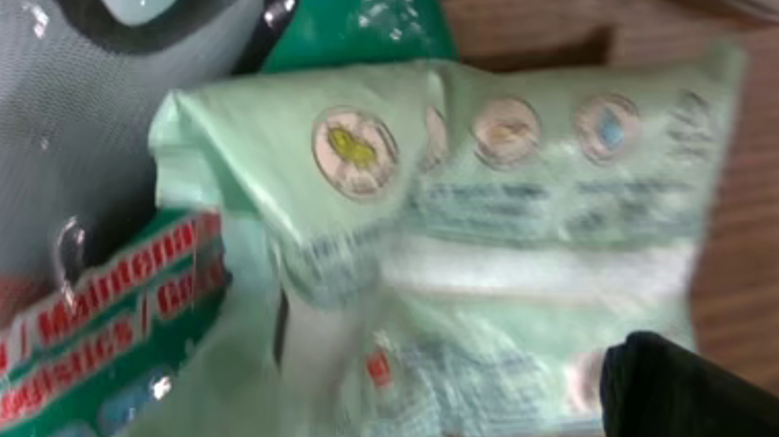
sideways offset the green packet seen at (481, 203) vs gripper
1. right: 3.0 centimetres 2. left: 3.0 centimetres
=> 1.
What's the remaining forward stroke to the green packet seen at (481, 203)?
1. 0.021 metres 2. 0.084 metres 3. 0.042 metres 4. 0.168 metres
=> 1.
